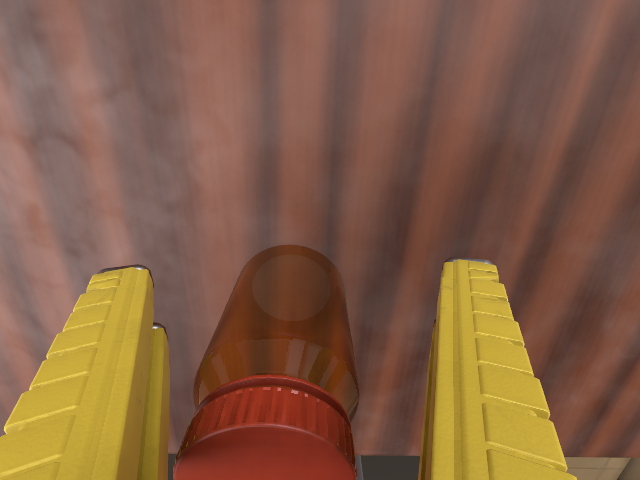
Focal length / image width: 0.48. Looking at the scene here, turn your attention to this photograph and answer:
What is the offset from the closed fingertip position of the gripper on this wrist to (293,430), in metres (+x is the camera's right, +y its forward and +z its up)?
(0.001, -0.049, -0.029)

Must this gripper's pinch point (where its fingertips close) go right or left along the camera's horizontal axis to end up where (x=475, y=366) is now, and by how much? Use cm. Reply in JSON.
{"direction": "right", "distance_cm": 4.8}

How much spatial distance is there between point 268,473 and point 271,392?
26 millimetres

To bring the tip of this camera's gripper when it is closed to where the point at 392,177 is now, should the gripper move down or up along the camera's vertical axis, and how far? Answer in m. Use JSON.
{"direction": "up", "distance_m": 0.065}

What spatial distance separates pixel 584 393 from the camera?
0.260 m

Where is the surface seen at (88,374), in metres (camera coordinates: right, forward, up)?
(-0.057, 0.078, -0.033)

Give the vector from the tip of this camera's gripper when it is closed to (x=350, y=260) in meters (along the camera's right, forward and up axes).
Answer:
(0.030, 0.065, 0.015)

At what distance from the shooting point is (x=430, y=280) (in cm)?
21.5

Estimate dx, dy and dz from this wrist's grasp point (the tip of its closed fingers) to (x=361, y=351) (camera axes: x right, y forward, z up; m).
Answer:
(0.041, 0.096, -0.056)

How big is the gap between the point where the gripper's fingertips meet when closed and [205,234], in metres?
0.090

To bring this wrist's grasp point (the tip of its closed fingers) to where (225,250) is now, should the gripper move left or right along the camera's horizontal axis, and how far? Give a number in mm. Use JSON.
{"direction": "left", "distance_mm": 52}

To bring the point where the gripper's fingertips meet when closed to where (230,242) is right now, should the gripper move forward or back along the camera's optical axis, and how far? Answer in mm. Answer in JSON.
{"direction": "forward", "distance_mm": 58}

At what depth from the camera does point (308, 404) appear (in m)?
0.104

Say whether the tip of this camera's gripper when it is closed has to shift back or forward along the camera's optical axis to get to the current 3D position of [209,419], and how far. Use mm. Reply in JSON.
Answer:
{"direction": "back", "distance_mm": 42}

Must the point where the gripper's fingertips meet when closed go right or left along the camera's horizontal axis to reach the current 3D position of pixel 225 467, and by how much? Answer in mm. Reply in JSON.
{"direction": "left", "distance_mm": 21}

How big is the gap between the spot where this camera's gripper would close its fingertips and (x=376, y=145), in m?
0.098

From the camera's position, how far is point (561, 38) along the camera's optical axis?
0.159 meters

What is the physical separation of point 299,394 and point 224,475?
3.5cm

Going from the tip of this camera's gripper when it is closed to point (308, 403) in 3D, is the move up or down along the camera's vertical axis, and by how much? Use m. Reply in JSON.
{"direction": "down", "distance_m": 0.026}

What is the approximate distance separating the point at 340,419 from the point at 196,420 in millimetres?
49
